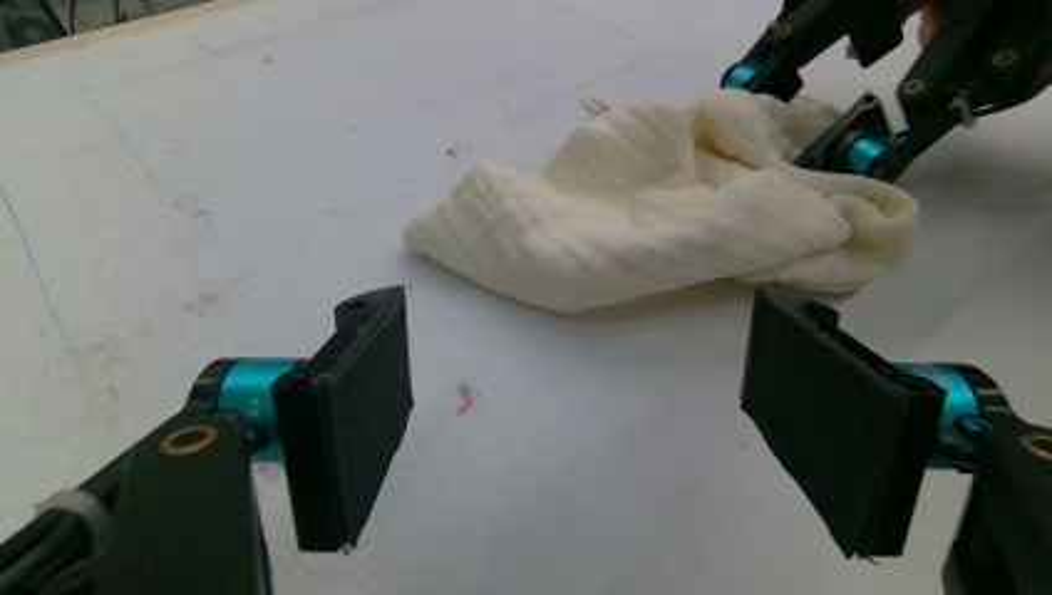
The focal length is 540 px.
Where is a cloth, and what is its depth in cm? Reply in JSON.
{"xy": [666, 204], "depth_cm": 19.9}
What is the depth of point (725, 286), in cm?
20.8
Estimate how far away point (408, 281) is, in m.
0.207
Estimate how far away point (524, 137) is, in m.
0.273
